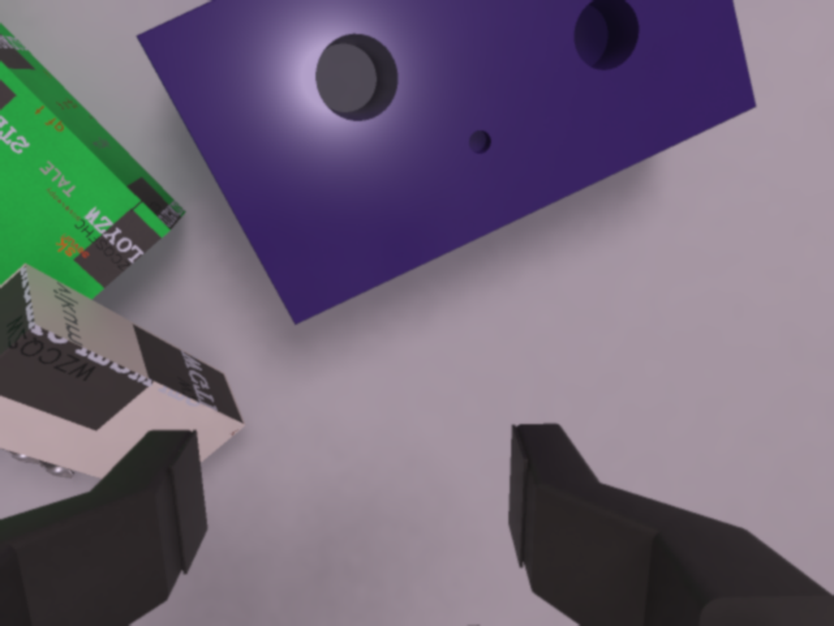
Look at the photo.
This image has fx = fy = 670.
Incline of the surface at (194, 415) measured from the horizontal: 31°
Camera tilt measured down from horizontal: 69°
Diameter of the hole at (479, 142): 0.7 centimeters
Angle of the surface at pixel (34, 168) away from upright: 90°
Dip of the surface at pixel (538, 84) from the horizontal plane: 0°
